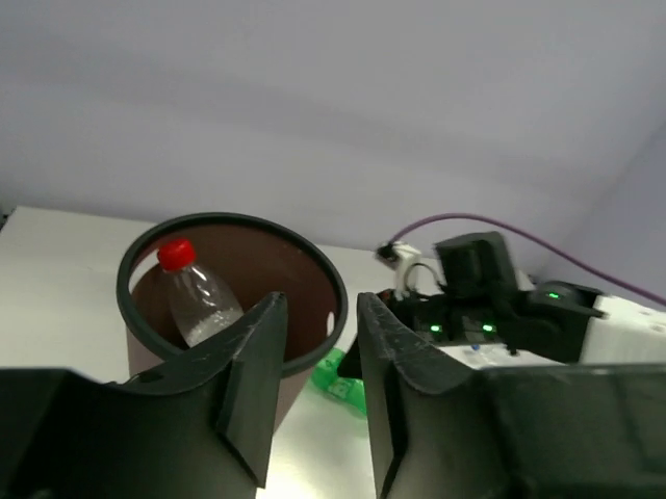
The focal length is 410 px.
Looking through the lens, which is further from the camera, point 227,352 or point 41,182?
point 41,182

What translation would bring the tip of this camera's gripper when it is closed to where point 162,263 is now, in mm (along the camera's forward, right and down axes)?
(217, -151, -9)

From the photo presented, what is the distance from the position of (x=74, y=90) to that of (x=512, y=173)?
79.8cm

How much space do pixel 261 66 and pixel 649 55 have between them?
0.702m

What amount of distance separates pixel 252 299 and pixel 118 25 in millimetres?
424

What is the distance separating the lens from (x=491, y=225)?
93.3 cm

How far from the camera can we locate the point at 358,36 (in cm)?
62.0

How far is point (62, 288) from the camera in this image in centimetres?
56.9

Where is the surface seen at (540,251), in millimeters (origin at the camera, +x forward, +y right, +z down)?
(1027, 519, -11)

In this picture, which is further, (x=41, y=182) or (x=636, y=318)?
(x=41, y=182)

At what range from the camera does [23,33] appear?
1.741 ft

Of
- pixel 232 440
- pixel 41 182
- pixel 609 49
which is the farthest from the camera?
pixel 609 49

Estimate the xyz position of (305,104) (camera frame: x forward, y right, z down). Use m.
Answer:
(0.670, -0.051, -0.249)

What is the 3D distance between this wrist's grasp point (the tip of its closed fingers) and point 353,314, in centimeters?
58.5

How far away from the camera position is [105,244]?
2.166ft

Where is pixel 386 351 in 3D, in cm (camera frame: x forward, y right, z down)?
(8.9, 1.1, 2.1)

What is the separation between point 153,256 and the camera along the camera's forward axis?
1.187 ft

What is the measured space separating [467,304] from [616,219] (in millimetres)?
697

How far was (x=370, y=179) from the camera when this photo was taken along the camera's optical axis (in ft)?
2.592

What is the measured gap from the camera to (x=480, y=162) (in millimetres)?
817

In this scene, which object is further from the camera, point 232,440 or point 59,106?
point 59,106

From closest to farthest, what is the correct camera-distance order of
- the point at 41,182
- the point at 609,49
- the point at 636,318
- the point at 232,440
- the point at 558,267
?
1. the point at 232,440
2. the point at 636,318
3. the point at 41,182
4. the point at 609,49
5. the point at 558,267

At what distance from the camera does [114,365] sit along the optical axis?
1.666 feet

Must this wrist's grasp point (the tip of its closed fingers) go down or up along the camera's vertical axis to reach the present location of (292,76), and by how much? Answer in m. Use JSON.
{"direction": "up", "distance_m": 0.298}

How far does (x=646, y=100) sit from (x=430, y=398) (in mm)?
1019

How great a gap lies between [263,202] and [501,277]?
49.3 cm

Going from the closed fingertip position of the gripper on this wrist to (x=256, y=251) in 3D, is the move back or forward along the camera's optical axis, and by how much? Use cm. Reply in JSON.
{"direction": "forward", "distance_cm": 28.0}
